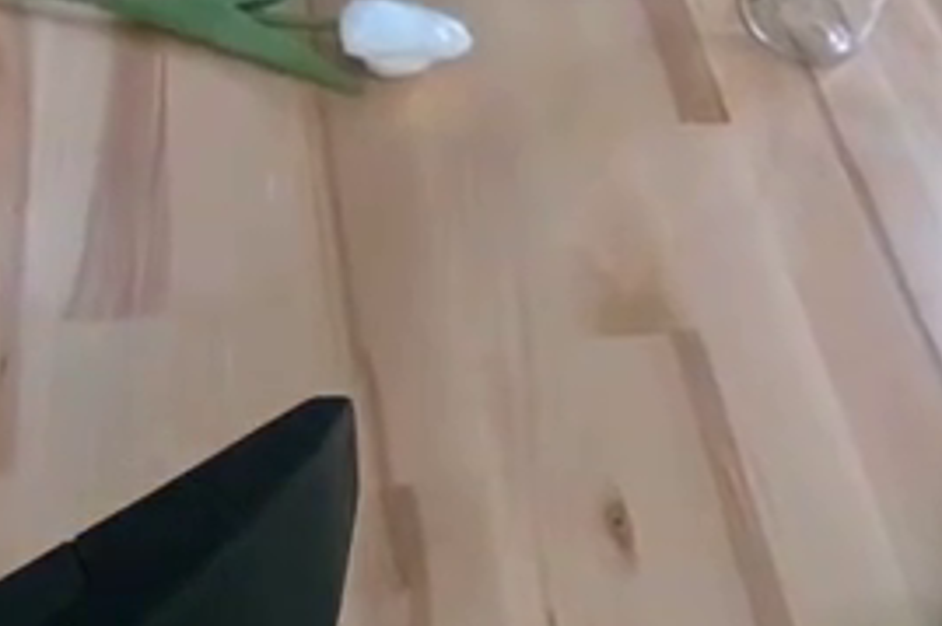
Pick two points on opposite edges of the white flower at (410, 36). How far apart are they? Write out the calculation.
True span ≈ 4.9 cm
Edge pixels: (341, 36), (471, 36)
Span in the image = 471 - 341 = 130 px
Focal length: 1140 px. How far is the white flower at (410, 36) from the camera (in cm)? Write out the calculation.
Depth = focal length · true span / span in the image = 1140 · 4.9 / 130 = 43.0 cm
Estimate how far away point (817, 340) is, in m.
0.417
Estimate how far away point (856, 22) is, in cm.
50.3
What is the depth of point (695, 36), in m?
0.499
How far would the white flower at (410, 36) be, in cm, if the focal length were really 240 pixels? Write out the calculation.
Depth = focal length · true span / span in the image = 240 · 4.9 / 130 = 9.0 cm
